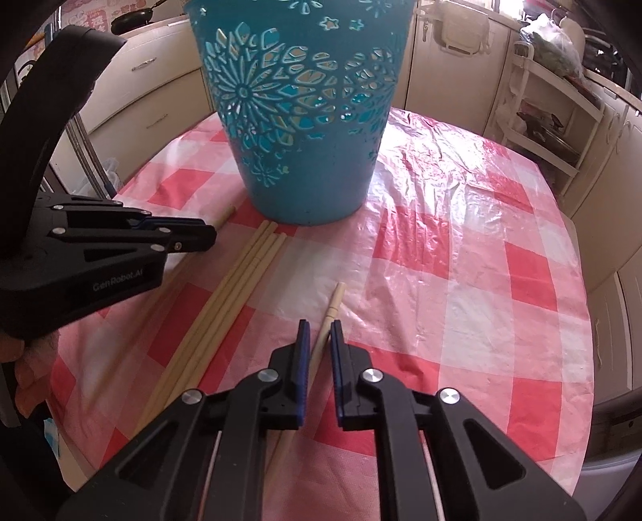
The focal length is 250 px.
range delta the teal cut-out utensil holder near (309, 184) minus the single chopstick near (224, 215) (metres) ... -0.041
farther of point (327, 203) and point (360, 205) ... point (360, 205)
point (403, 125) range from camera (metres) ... 0.267
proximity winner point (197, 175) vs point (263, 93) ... point (263, 93)
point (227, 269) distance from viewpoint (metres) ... 0.153
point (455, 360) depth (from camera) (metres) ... 0.117
